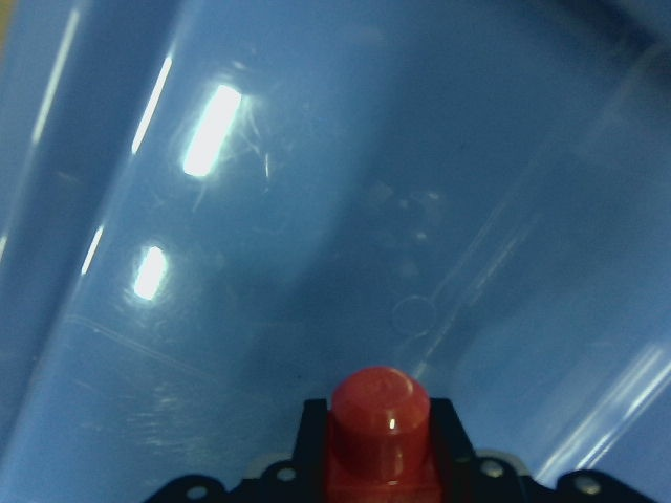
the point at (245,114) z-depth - 5.6 inches
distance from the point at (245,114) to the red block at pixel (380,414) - 3.6 inches
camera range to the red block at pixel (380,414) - 4.9 inches
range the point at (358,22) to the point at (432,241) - 2.8 inches
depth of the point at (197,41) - 5.3 inches
